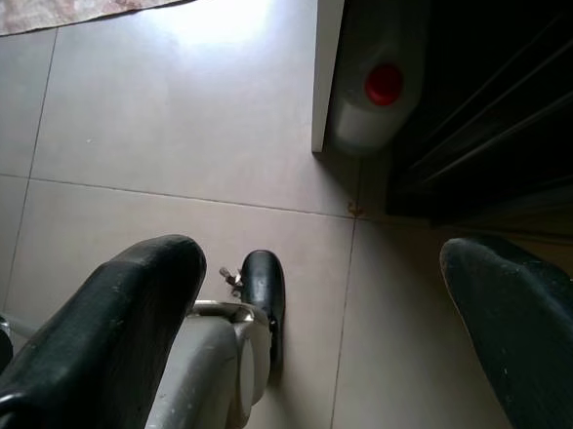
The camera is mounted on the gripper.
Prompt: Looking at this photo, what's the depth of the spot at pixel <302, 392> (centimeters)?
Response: 65.7

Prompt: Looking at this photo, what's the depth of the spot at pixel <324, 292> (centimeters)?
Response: 66.6

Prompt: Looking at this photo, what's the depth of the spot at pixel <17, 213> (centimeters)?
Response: 73.0

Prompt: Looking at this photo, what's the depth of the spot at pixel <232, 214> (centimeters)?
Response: 69.0

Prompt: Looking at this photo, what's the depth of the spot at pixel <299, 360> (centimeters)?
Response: 66.1

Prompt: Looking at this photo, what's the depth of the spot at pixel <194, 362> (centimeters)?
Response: 21.2

